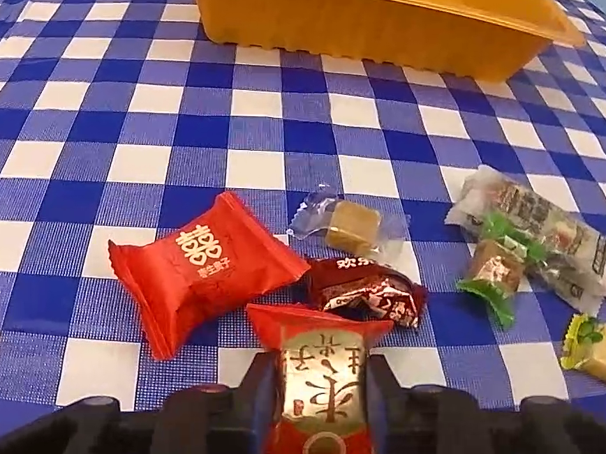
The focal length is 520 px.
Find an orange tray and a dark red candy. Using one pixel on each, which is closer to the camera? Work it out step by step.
Orange tray: pixel (378, 31), depth ≈ 30.7 cm
Dark red candy: pixel (368, 293), depth ≈ 19.2 cm
Compare the depths: 19.2 < 30.7
Closer to the camera: dark red candy
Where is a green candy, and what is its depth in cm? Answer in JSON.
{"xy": [497, 276], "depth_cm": 20.9}
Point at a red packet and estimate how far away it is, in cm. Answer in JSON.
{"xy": [204, 268], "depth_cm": 17.3}
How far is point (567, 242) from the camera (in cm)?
22.2
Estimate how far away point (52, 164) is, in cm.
22.5
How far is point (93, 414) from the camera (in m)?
0.084
